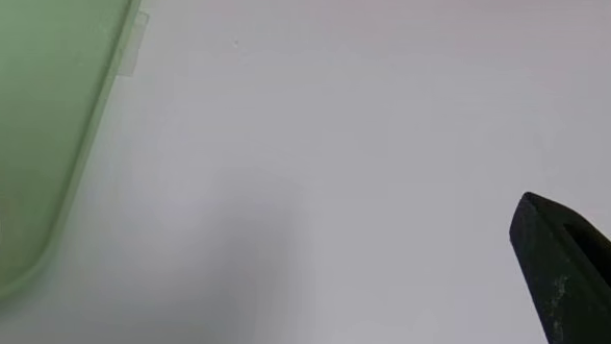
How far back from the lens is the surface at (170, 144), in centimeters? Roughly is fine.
About 26 centimeters.
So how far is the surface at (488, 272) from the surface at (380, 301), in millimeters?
Estimated: 47 millimeters.
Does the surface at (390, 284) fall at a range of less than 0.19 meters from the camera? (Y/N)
N
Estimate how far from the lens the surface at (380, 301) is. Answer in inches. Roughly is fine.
Roughly 10 inches from the viewpoint.
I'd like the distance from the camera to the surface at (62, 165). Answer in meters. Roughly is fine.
Around 0.25 meters.
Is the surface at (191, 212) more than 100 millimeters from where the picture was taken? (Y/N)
Y
